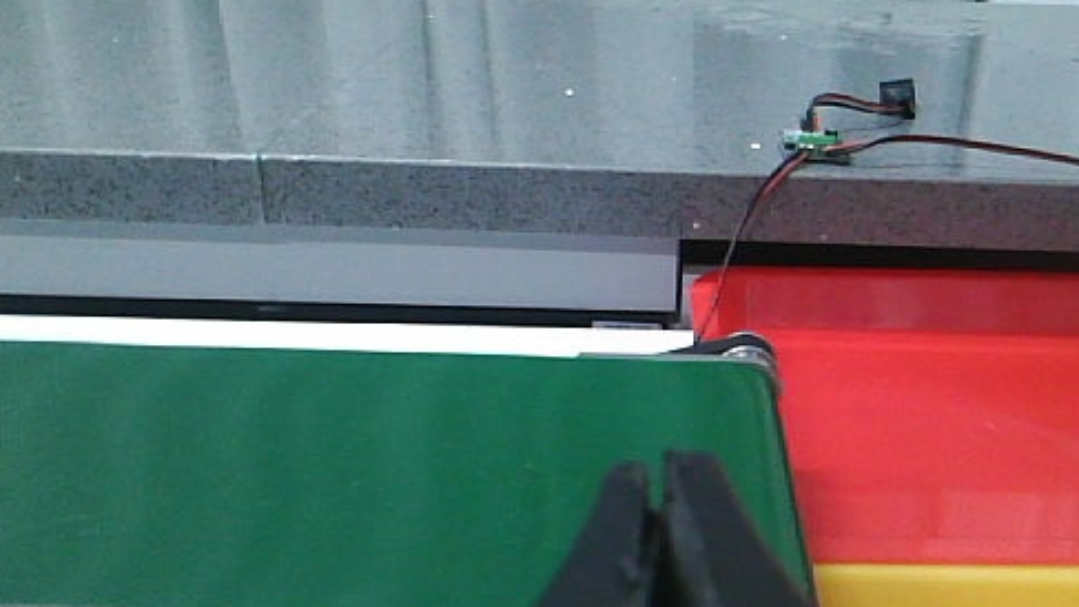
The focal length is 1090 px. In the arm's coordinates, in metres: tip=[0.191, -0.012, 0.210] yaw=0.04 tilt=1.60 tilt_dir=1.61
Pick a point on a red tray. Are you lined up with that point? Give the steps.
Red tray: pixel (984, 417)
Where the gripper would land if it went straight down: below the picture
Error right in the picture ≈ 0.155 m
Error up in the picture ≈ 0.369 m
Picture right, in the arm's axes = (cos(yaw), sin(yaw)) = (cos(0.04), sin(0.04)) = (0.999, 0.040)
Picture up, in the arm's axes = (-sin(yaw), cos(yaw)) = (-0.040, 0.999)
Move = error right × picture right + error up × picture up = 0.155 × (0.999, 0.040) + 0.369 × (-0.040, 0.999) = (0.140, 0.375) m
New position = tip + move = (0.191, -0.012) + (0.140, 0.375) = (0.331, 0.363) m
Distance to move = √(0.140² + 0.375²) = 0.400 m
Lined up (within 0.02 m)? 0.400 ≥ 0.02, so no
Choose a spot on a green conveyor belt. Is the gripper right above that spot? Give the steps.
Green conveyor belt: pixel (187, 481)
Where the gripper would land if it went straight down: below the picture
Error right in the picture ≈ -0.148 m
Error up in the picture ≈ 0.199 m
Picture right, in the arm's axes = (cos(yaw), sin(yaw)) = (cos(0.04), sin(0.04)) = (0.999, 0.040)
Picture up, in the arm's axes = (-sin(yaw), cos(yaw)) = (-0.040, 0.999)
Move = error right × picture right + error up × picture up = -0.148 × (0.999, 0.040) + 0.199 × (-0.040, 0.999) = (-0.156, 0.193) m
New position = tip + move = (0.191, -0.012) + (-0.156, 0.193) = (0.035, 0.181) m
Distance to move = √((-0.156)² + 0.193²) = 0.248 m
Lined up (within 0.02 m)? 0.248 ≥ 0.02, so no
